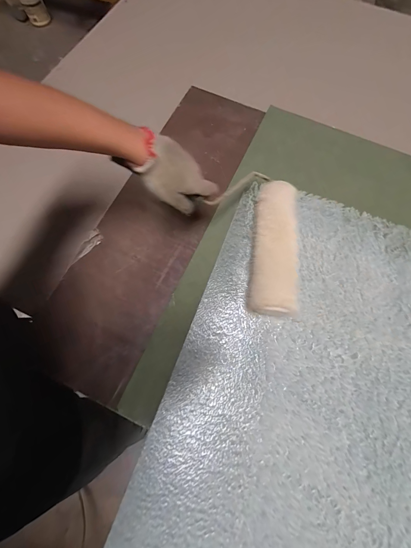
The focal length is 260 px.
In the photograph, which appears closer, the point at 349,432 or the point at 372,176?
the point at 349,432

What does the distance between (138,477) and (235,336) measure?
0.783ft

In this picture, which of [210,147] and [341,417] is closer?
[341,417]

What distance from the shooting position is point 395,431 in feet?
1.392

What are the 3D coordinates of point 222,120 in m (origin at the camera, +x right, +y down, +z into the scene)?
(0.040, -0.367, 0.574)

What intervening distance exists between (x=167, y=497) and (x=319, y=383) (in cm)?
27.3

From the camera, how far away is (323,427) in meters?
0.426

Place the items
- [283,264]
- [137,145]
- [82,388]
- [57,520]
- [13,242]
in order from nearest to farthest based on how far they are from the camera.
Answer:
[137,145] → [283,264] → [82,388] → [13,242] → [57,520]

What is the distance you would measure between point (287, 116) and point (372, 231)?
0.314 meters

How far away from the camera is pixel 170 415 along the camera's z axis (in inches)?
17.03

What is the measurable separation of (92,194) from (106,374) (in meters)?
0.371

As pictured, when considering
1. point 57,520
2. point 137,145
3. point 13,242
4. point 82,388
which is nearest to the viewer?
point 137,145

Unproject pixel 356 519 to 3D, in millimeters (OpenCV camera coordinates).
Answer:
(208, 329, 404)

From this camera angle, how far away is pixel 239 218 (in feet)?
1.660

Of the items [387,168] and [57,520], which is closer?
[387,168]

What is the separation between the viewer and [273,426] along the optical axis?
0.424 metres

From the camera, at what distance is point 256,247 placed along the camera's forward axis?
44.1 centimetres

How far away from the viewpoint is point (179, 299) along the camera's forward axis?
1.564 ft

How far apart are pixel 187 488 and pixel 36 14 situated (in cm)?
281.4

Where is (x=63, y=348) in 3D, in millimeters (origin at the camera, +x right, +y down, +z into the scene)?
(-251, 124, 492)

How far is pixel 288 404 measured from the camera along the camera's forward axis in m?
0.431

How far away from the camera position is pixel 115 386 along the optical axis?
17.90 inches

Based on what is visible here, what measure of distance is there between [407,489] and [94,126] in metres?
0.645
